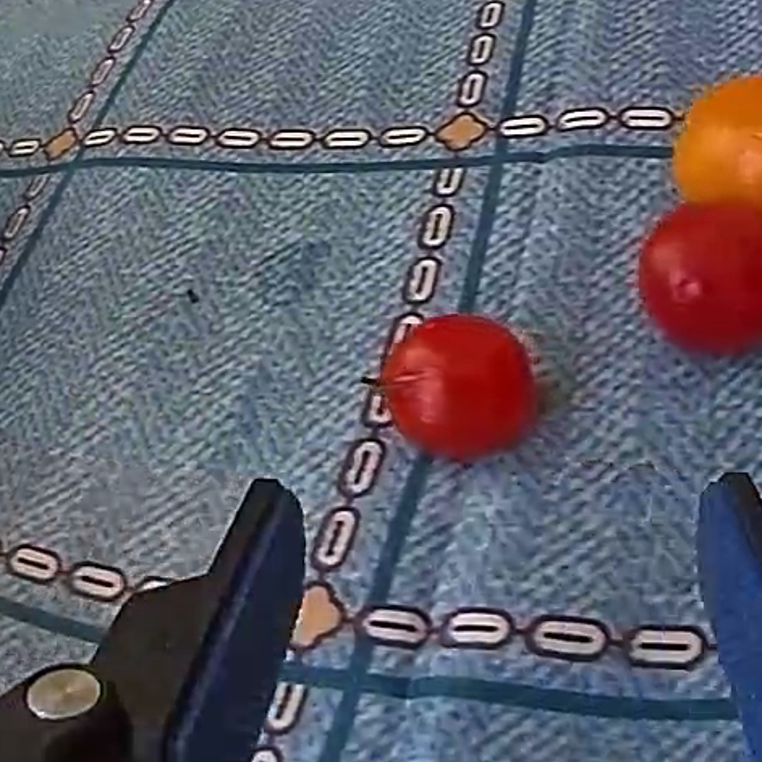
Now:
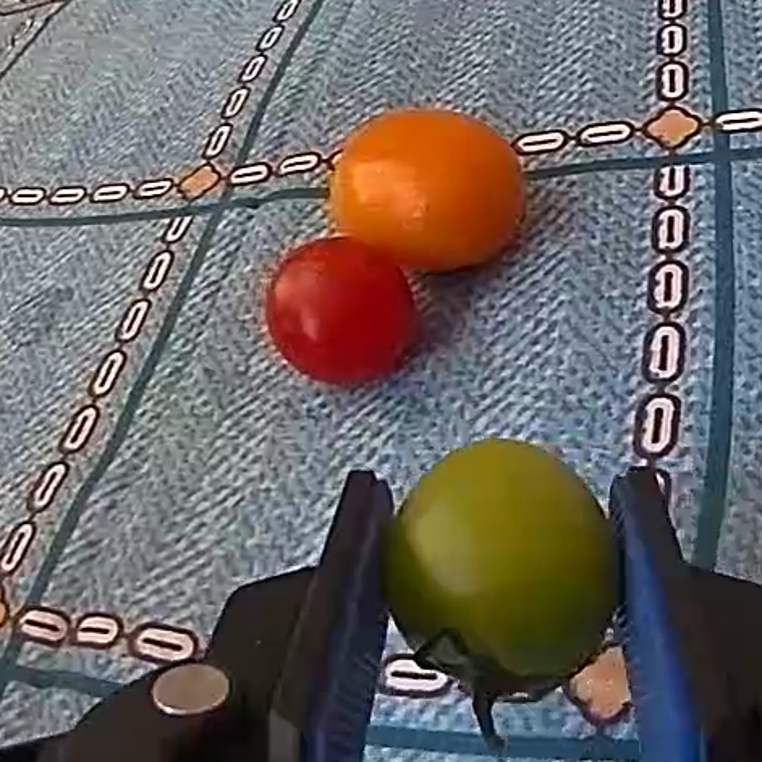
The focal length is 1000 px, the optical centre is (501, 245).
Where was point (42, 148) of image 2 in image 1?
[244, 86]
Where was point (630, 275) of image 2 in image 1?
out of view
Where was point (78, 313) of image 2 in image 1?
[344, 270]
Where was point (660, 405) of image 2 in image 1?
out of view
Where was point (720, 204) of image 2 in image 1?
out of view
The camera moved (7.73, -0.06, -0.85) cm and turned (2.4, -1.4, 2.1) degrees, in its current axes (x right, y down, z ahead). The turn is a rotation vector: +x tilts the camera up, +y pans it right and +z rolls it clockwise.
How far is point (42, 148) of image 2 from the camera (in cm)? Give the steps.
Match in image 1: (244, 86)
Lens distortion: too large to triangulate
Depth ≈ 29.4 cm
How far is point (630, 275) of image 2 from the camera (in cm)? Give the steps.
Match in image 1: out of view, so can't triangulate
Depth ≈ 19.8 cm
